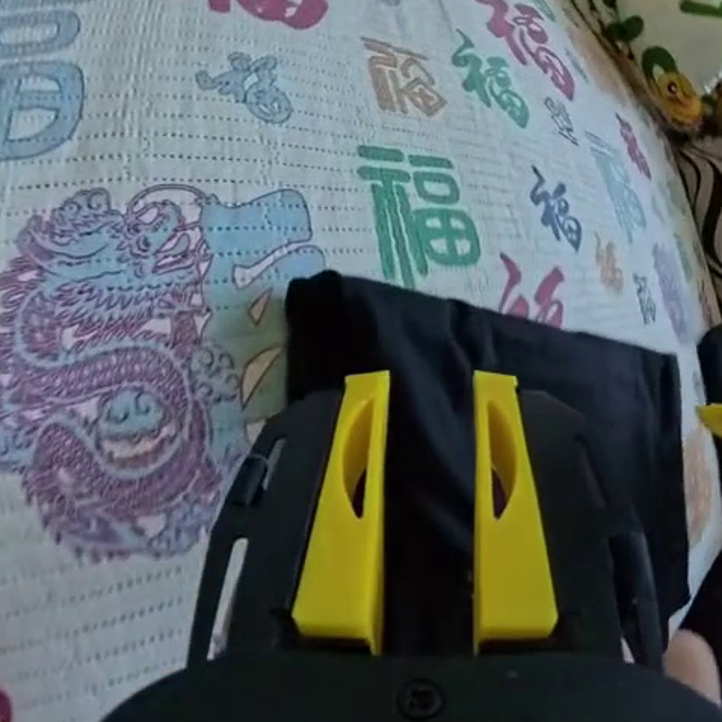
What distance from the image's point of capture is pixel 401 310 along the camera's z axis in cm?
20.1

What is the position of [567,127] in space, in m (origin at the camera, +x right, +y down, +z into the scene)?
(0.224, -0.267, 0.399)

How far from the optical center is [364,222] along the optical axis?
0.760ft

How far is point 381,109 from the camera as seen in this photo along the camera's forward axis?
0.26 meters

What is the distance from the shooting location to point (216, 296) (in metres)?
0.18

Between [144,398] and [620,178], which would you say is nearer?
[144,398]

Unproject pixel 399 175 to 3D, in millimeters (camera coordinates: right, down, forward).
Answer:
(22, -116, 252)

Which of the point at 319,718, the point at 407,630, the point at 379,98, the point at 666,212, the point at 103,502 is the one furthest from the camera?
the point at 666,212

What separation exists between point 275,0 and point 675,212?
2.519ft

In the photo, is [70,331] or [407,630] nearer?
[70,331]

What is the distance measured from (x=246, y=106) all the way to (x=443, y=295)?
15.7 cm

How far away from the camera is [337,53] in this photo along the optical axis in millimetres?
247

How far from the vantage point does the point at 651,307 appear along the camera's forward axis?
43.0 centimetres

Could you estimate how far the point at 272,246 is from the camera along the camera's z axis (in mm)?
201

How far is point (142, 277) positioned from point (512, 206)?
263mm

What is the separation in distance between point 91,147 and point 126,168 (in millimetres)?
22

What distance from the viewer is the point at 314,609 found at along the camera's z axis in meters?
0.06

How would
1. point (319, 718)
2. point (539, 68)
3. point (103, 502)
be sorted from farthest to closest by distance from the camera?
1. point (539, 68)
2. point (103, 502)
3. point (319, 718)

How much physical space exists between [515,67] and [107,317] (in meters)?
0.44

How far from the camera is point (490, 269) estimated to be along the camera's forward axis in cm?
27.6

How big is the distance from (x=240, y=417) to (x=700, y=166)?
3.500 feet

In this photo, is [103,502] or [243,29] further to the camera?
[243,29]

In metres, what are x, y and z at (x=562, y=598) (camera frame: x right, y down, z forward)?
(0.032, 0.040, 0.058)
